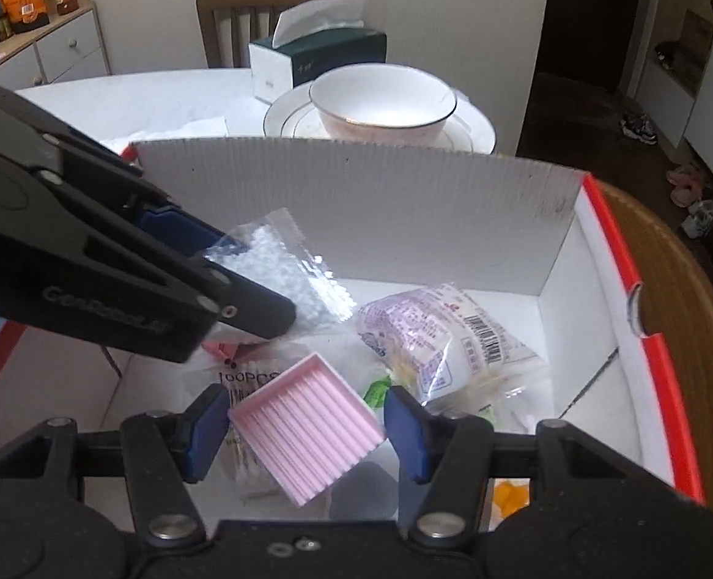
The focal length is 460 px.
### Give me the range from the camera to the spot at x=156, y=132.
46.7 centimetres.

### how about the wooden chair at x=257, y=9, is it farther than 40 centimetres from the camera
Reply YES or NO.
YES.

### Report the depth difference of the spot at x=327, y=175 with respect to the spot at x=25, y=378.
10.0 centimetres.

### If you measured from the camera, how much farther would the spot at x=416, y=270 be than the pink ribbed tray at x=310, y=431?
16.2 centimetres.

